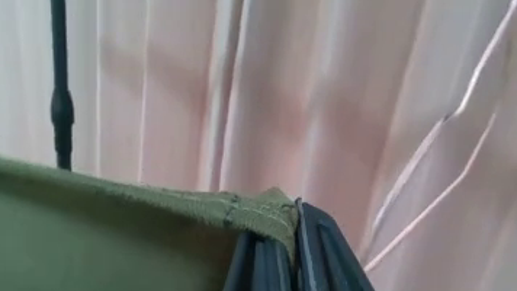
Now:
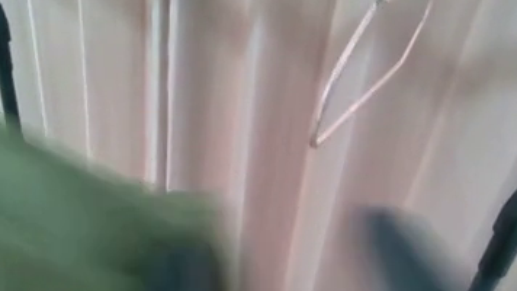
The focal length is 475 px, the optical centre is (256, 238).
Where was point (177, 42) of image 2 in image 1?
[234, 132]
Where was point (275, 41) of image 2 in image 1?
[331, 137]
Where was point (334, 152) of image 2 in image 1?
[387, 253]
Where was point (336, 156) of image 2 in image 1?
[388, 258]
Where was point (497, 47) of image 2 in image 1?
out of view
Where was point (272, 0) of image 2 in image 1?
[331, 98]
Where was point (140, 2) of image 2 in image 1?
[202, 92]
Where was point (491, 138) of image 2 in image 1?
out of view
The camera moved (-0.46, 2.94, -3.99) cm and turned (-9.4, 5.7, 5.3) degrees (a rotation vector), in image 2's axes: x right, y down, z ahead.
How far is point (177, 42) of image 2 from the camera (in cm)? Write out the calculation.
Same point in image 1: (234, 132)
Lens distortion: small
Without the rotation = (234, 132) rotated by (9.4, -5.7, -5.3) degrees = (170, 50)
Parallax in y = 50 - 42 = 8 px, too small to triangulate
Depth by eye ~ 79.0 cm
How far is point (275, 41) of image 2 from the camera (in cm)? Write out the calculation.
Same point in image 1: (331, 137)
Lens distortion: small
Without the rotation = (331, 137) rotated by (9.4, -5.7, -5.3) degrees = (272, 49)
Parallax in y = 49 - 41 = 8 px, too small to triangulate
Depth by eye ~ 71.4 cm
